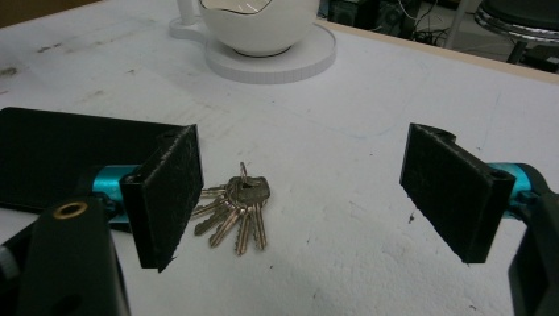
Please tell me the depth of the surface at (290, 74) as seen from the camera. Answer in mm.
312
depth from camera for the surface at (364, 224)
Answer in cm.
18.8
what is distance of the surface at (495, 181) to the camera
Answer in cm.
6.8
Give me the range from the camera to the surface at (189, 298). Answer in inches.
6.2
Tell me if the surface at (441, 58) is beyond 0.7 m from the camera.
No.
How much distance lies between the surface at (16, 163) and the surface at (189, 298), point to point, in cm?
17.3
